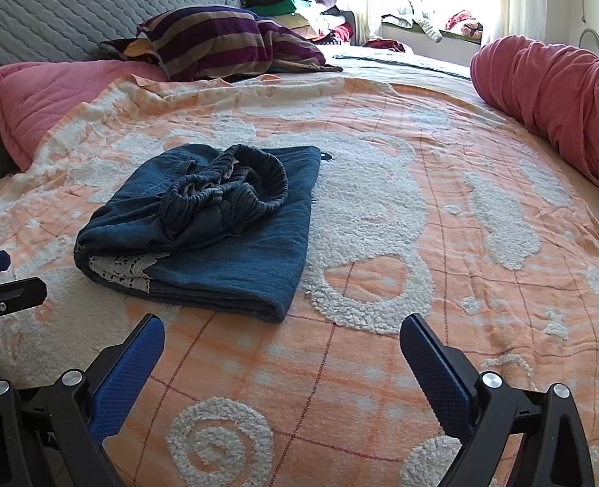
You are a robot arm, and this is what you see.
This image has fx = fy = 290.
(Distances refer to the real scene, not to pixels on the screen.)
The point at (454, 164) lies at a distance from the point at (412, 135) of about 10.5 centimeters.
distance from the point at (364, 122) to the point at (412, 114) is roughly 13.7 centimeters
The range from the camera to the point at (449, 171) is 35.8 centimeters.
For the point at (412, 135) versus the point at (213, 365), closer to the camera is the point at (213, 365).
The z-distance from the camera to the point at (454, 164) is 37.4 centimeters.
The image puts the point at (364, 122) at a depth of 48.1 centimeters.
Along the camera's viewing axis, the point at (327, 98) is 57.2 centimeters out.
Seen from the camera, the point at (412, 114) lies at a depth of 52.9 centimeters.
